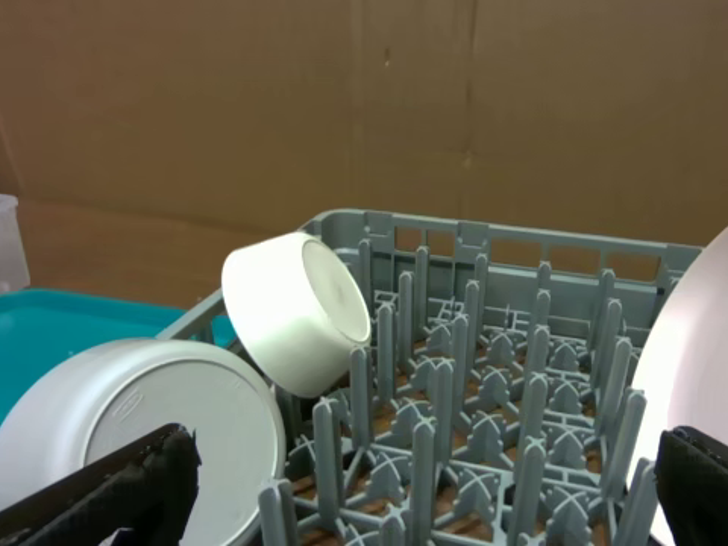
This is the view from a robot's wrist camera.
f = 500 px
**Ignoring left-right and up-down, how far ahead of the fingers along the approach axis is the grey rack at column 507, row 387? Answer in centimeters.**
24 centimeters

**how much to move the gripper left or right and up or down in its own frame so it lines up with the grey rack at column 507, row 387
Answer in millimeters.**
Right by 61 millimeters / down by 167 millimeters

